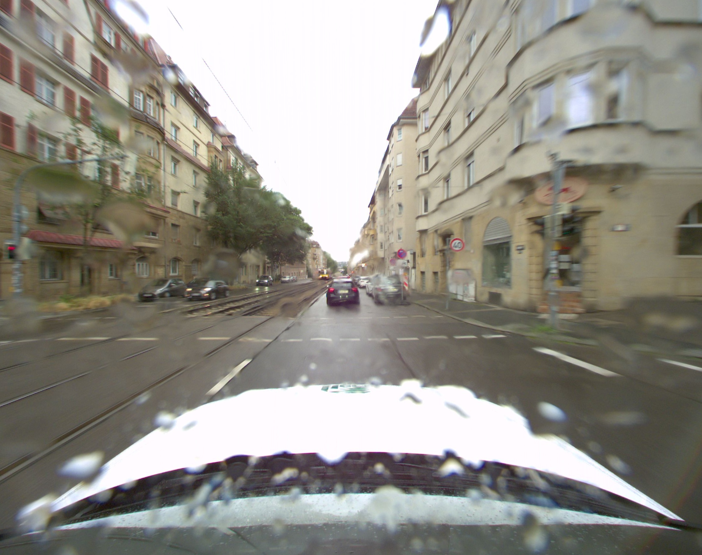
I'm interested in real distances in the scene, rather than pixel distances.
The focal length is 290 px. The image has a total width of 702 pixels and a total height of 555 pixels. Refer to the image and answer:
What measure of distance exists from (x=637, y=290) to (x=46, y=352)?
49.8 ft

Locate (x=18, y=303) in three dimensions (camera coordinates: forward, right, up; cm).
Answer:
(1215, -1430, -110)

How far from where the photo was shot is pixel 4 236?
44.5ft

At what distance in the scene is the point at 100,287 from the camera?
19221 mm

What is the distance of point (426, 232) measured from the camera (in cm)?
2337

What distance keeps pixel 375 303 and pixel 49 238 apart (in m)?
18.1

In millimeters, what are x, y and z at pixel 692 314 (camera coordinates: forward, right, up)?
(7909, 8786, -945)

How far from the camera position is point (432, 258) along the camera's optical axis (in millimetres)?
21633

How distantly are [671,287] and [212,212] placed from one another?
3021 cm

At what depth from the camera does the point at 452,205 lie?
1779 cm

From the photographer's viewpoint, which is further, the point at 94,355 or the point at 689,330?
the point at 689,330

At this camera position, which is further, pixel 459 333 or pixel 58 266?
pixel 58 266

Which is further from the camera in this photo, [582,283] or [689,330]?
[582,283]

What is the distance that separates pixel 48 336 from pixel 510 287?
47.3 ft

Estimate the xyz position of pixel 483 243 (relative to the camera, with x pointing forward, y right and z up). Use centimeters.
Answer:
(1365, 605, 156)

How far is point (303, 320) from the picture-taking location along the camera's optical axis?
10.2 m

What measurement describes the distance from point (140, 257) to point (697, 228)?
32620 mm

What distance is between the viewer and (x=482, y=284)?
1389 centimetres

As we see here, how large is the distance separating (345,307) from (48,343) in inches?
422

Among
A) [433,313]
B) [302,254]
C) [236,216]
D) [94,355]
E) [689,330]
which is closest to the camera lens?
[94,355]

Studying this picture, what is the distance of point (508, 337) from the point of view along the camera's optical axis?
276 inches

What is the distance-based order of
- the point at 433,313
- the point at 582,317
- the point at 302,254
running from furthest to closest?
the point at 302,254 → the point at 433,313 → the point at 582,317

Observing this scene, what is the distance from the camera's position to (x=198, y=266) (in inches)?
1302
